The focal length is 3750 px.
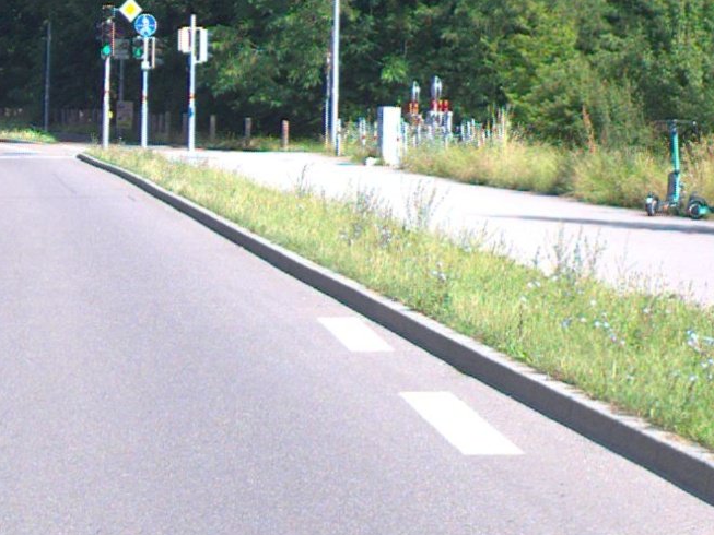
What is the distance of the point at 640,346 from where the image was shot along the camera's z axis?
19343 millimetres

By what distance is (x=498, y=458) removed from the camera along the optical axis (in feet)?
51.0

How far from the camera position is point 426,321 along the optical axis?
23.4m

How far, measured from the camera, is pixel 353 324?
23.8 meters

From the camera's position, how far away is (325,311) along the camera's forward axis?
25085 millimetres

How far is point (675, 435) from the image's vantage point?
1540cm

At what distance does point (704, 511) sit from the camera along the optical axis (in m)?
13.6

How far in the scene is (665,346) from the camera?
63.4 ft

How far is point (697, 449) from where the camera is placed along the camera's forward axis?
48.6 feet
